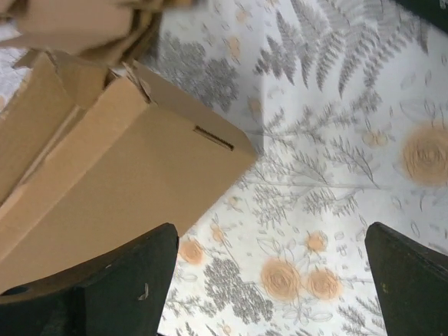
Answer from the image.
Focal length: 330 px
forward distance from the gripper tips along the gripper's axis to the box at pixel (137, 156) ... 5.1 cm
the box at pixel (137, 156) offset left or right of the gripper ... 7.5 cm to the left
